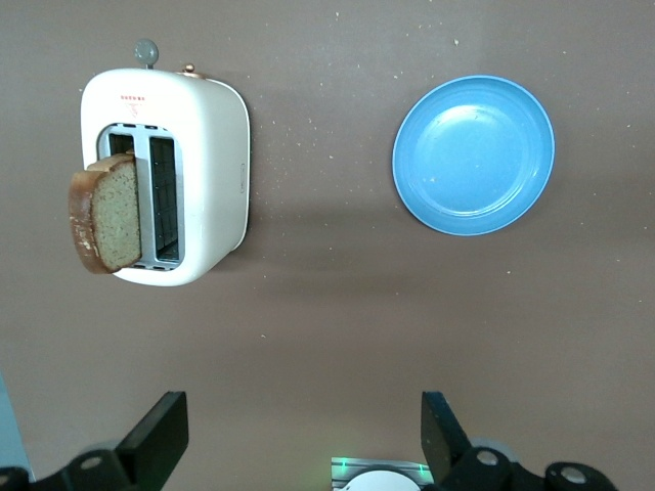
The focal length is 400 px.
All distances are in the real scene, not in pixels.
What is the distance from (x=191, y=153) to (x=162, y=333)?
1.209 ft

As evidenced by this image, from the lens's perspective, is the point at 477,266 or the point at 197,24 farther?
the point at 477,266

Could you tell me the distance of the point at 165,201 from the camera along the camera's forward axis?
1.396 feet

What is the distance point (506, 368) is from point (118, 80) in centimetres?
63.0

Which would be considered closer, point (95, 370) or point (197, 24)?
point (197, 24)

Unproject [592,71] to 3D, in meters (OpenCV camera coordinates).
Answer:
(0.317, -0.217, 0.478)

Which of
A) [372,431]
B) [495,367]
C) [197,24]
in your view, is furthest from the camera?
[372,431]

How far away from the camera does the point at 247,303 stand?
1.995 ft

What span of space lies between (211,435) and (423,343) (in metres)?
0.408

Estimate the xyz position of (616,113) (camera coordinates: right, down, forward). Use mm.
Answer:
(356, -170, 489)

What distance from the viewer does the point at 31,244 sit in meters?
0.605

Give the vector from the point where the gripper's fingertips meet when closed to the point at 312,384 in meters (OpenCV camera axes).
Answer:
(-0.020, 0.157, 0.481)

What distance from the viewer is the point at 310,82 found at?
504 mm

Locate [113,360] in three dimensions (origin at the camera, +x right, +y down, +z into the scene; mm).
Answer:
(-366, 186, 661)

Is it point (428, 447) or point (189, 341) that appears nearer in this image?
point (428, 447)

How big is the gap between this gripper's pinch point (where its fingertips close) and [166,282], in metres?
0.312

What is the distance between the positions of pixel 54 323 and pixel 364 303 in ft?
1.673

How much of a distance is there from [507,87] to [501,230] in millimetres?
185

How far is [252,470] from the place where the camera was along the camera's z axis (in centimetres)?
71.3

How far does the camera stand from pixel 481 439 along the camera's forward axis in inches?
25.71

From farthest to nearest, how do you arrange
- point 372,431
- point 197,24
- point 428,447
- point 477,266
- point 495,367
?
point 372,431 → point 495,367 → point 477,266 → point 197,24 → point 428,447

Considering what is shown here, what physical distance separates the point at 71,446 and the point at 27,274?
342 mm

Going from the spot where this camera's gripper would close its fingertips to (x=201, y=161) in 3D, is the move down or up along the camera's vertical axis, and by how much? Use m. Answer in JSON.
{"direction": "up", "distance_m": 0.150}

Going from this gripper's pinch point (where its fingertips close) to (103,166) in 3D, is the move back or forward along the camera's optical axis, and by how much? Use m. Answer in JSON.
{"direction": "forward", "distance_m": 0.191}

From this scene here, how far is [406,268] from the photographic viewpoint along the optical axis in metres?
0.572

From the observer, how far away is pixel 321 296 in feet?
1.952

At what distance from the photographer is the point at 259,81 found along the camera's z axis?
20.02 inches
